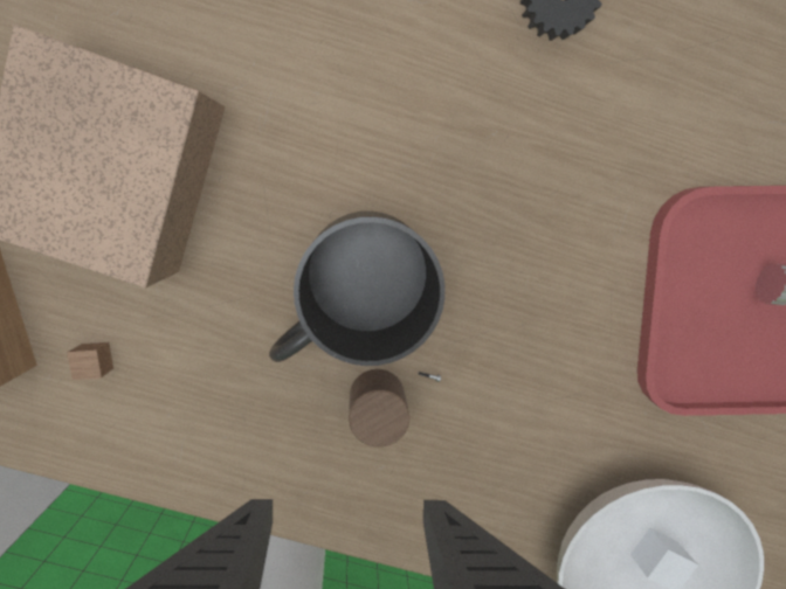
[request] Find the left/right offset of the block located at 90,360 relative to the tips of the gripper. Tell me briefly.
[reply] From here, 185 millimetres left.
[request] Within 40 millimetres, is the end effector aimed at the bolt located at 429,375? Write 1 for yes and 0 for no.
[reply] 0
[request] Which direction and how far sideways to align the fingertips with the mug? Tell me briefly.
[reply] Estimate: 10 millimetres right.
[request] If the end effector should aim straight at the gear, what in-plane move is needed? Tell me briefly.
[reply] 134 millimetres right and 181 millimetres up.
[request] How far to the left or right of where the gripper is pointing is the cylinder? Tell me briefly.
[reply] 18 millimetres right, more or less.
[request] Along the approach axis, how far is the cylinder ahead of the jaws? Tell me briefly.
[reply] Approx. 247 millimetres.
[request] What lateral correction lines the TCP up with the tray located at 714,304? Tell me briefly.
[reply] Roughly 267 millimetres right.
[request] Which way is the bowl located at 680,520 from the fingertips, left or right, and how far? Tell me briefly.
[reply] Roughly 262 millimetres right.
